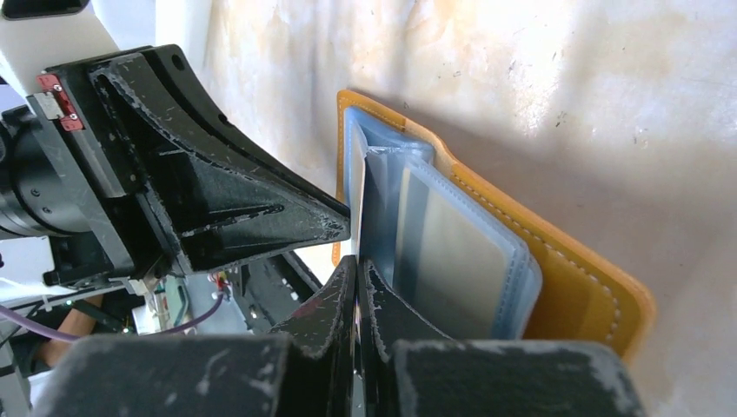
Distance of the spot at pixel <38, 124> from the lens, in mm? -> 137
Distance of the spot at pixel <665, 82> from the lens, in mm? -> 85
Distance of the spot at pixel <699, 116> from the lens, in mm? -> 81
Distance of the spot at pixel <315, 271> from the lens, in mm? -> 259
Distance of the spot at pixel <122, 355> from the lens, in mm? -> 32
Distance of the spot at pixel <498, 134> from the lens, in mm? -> 122
